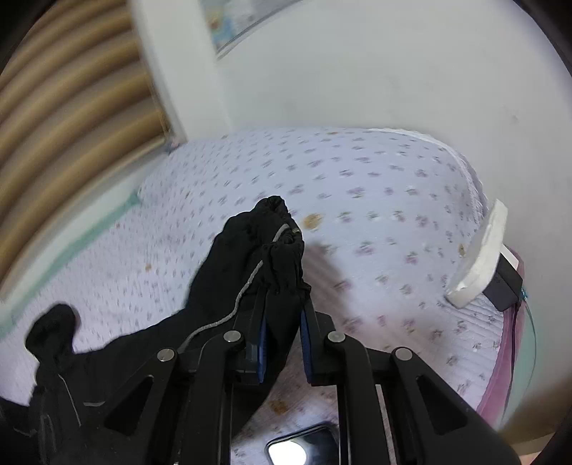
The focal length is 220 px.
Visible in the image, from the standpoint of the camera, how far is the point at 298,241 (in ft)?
0.417

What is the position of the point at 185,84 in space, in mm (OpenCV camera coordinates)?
(-379, -583, 620)

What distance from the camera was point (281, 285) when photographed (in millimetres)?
118

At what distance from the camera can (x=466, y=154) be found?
10.27 inches

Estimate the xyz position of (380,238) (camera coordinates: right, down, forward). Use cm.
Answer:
(9.5, 0.0, 20.7)

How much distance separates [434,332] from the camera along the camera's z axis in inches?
6.72

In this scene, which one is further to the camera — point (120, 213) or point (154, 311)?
point (120, 213)

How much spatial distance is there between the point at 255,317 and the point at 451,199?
29.0cm

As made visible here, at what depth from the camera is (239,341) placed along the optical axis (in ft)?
0.240

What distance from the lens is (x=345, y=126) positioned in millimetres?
435

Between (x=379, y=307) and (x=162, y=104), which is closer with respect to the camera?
(x=379, y=307)

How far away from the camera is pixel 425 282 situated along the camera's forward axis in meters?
0.192

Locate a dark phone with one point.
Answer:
(300, 447)

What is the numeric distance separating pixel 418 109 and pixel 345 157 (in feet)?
0.613

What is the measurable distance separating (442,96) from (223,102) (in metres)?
0.755

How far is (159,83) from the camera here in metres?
0.592

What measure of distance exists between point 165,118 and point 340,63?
770mm

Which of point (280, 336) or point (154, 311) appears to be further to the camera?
point (154, 311)
